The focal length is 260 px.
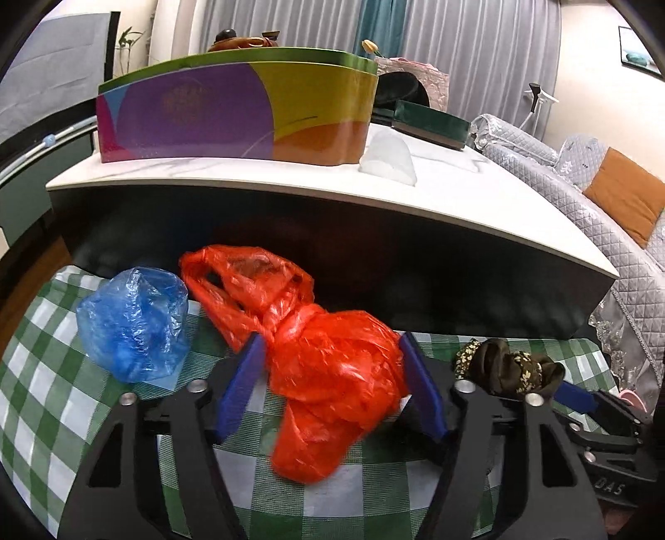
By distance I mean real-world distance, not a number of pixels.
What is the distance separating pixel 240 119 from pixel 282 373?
0.145 meters

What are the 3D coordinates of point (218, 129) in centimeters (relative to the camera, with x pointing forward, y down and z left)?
(13.4, -9.1, 7.4)

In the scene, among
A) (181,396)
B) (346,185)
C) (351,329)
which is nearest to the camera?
(181,396)

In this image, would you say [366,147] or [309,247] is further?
[366,147]

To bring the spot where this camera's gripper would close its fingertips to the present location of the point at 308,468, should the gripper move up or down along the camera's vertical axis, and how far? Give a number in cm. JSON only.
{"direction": "down", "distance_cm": 4.9}

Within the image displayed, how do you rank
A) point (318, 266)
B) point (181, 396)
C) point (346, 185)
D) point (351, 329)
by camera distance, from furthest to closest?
1. point (318, 266)
2. point (346, 185)
3. point (351, 329)
4. point (181, 396)

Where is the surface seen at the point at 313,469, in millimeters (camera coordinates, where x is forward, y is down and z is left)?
(85, 84, 8)

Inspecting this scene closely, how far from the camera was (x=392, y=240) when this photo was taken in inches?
5.43

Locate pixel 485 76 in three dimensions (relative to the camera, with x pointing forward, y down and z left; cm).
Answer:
(128.4, -151.6, -118.7)

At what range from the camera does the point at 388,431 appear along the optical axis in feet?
0.421

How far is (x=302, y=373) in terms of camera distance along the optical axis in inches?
3.81

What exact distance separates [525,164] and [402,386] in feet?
4.185

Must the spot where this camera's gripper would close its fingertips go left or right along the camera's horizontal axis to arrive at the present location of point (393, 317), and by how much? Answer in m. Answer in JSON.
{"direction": "right", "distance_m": 0.044}

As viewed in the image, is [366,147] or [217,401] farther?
[366,147]

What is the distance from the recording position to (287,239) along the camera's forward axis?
0.141m

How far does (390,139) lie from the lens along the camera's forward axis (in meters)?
0.259

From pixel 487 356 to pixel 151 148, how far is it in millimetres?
273

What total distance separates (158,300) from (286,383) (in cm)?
9.0

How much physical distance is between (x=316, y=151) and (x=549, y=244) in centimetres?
17.4

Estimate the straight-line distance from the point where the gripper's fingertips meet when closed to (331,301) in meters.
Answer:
0.042

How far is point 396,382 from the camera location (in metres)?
0.097

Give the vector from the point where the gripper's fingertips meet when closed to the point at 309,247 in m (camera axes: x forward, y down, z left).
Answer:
(0.014, -0.048, 0.013)

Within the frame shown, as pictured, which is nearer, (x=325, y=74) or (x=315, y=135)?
(x=325, y=74)

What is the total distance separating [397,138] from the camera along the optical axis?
289 mm

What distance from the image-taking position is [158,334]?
0.120 meters

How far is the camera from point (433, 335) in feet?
0.613

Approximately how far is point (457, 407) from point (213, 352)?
147 millimetres
